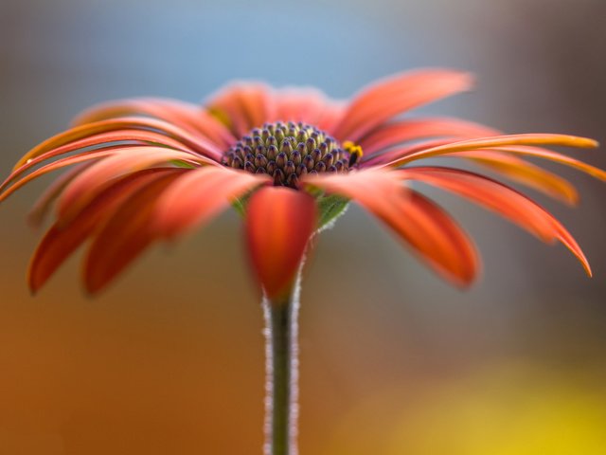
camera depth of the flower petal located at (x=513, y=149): 11.0 centimetres
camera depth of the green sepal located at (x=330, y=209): 11.6 centimetres
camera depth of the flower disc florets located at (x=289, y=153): 12.9 centimetres
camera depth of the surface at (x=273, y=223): 9.3 centimetres
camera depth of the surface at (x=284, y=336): 11.3 centimetres
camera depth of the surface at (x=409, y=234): 9.2 centimetres
